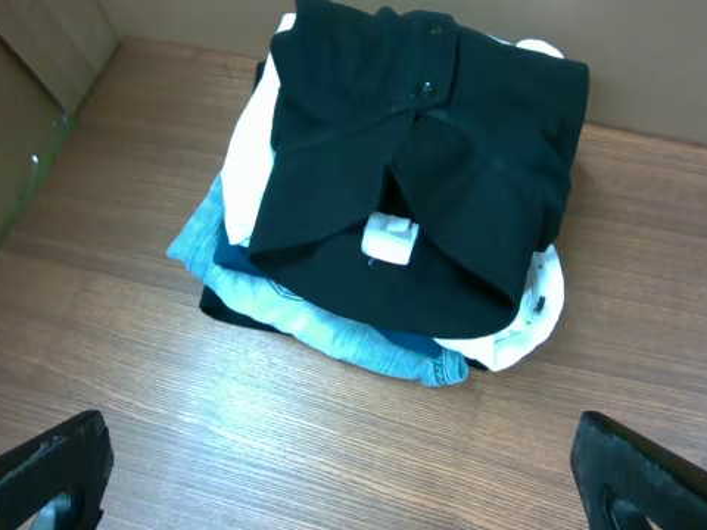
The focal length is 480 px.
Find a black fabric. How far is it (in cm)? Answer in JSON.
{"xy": [427, 122], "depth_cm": 26.5}
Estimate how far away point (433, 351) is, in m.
0.343
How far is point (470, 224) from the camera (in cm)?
26.8
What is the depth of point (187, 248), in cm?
38.9
